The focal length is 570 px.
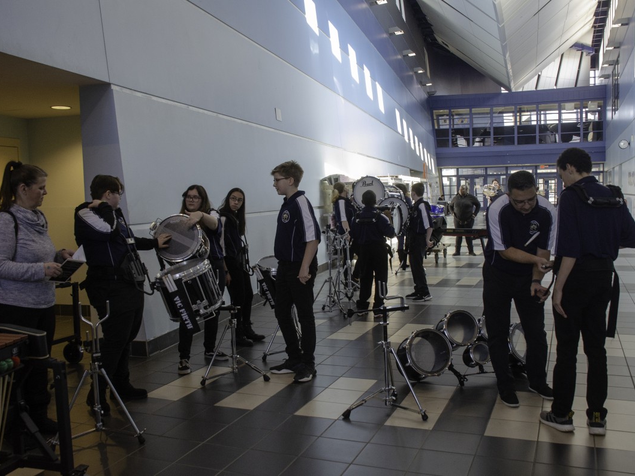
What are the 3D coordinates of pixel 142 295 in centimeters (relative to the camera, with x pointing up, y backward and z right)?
(-44, -440, -134)

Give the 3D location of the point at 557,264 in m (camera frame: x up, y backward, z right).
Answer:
(-0.17, -3.67, 1.55)

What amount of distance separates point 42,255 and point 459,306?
575cm

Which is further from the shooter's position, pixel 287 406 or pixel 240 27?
pixel 240 27

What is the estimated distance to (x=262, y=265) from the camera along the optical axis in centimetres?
573

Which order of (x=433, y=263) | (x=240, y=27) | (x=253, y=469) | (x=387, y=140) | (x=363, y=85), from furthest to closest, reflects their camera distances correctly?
(x=387, y=140) → (x=363, y=85) → (x=433, y=263) → (x=240, y=27) → (x=253, y=469)

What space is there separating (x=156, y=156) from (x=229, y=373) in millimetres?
2643

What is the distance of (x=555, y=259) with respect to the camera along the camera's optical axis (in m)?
3.71

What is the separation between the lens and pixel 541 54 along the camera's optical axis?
3045cm

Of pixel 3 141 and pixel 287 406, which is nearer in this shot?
pixel 287 406

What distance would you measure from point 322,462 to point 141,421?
4.90ft

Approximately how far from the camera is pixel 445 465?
10.6ft

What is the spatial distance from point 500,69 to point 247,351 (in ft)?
88.1

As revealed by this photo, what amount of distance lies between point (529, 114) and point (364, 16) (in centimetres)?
2012

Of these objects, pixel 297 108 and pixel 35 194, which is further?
pixel 297 108

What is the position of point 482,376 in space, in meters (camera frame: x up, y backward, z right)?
(-1.17, -4.80, 1.39)

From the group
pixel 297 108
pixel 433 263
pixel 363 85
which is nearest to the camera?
pixel 297 108

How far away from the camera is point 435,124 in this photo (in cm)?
3523

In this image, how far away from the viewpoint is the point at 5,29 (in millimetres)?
4561

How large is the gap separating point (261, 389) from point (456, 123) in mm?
32627

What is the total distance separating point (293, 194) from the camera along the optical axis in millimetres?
4952

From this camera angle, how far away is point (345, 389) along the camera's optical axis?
183 inches

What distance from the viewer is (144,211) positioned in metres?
6.16
